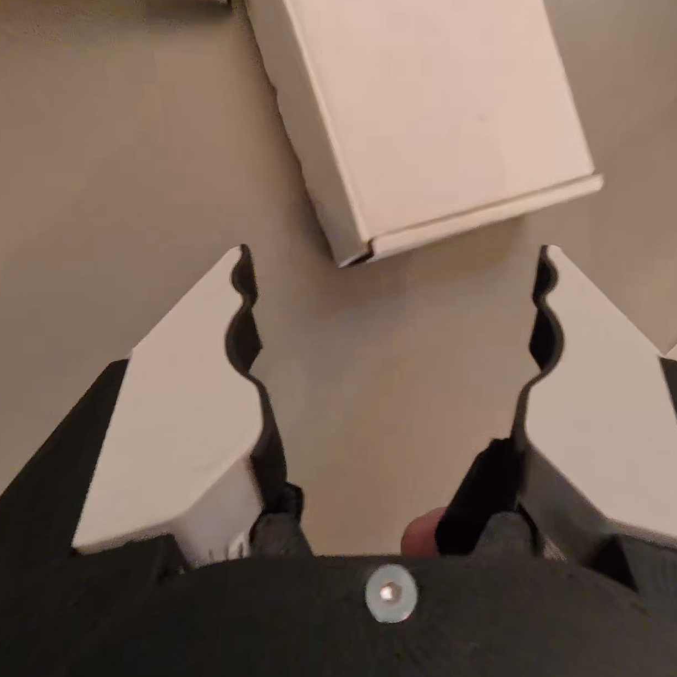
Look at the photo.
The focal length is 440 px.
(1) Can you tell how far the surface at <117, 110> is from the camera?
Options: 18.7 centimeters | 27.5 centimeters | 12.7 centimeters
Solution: 18.7 centimeters
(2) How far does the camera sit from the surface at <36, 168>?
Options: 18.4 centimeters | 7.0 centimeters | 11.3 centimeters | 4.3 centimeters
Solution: 18.4 centimeters
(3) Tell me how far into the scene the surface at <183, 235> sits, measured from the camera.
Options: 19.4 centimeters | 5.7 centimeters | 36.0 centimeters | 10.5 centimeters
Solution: 19.4 centimeters
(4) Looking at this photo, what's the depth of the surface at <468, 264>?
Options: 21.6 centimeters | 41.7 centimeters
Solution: 21.6 centimeters
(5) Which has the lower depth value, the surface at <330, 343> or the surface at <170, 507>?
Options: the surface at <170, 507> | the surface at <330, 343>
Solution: the surface at <170, 507>
